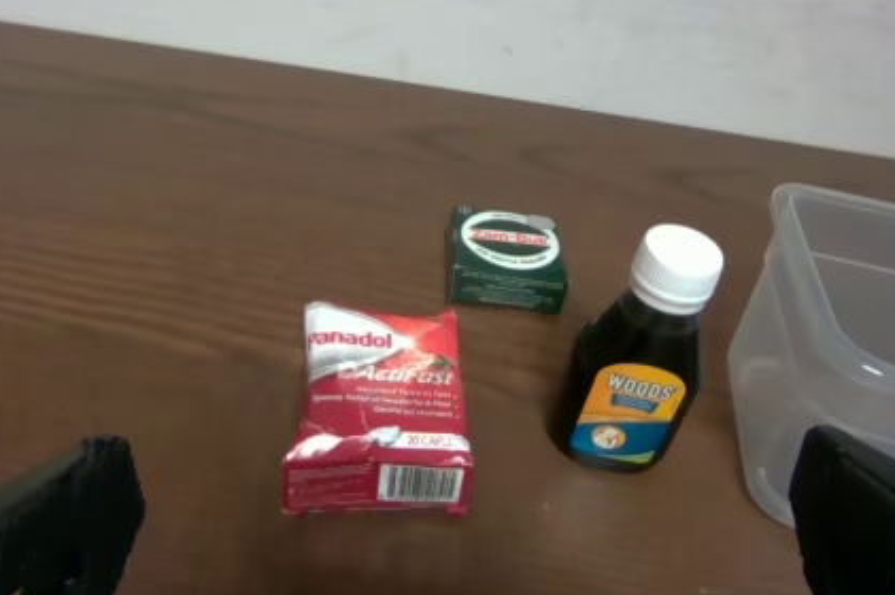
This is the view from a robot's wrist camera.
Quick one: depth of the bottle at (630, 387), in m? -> Around 0.267 m.
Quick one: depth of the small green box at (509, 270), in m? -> Around 0.368 m.
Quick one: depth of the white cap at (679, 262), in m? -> Around 0.239 m.
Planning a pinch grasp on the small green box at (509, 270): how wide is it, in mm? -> Around 62 mm.
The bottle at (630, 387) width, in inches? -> Around 1.8 in.
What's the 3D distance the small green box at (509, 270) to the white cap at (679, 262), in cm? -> Around 13.8 cm.
